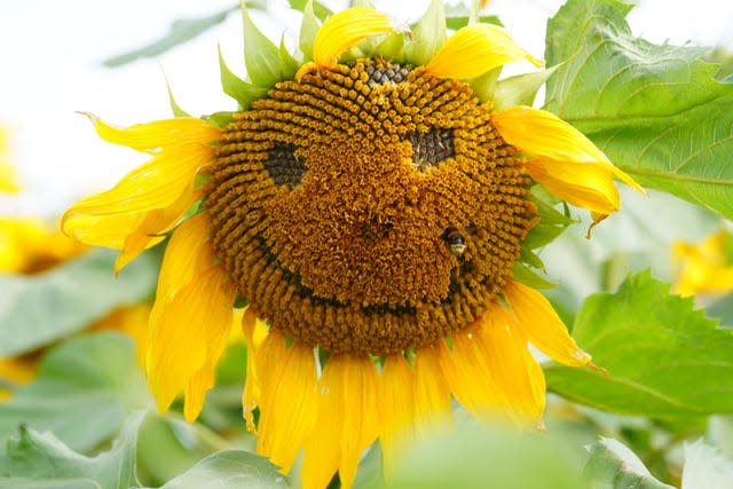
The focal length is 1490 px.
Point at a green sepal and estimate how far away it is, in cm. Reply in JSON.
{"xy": [238, 86], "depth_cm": 69.6}
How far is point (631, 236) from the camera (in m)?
0.927
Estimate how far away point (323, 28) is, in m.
0.668
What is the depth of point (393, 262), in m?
0.680
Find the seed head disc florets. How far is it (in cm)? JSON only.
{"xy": [368, 206], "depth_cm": 66.9}
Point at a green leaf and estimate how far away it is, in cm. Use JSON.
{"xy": [172, 38], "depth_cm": 85.1}
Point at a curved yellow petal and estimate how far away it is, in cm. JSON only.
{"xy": [187, 318], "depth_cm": 73.2}
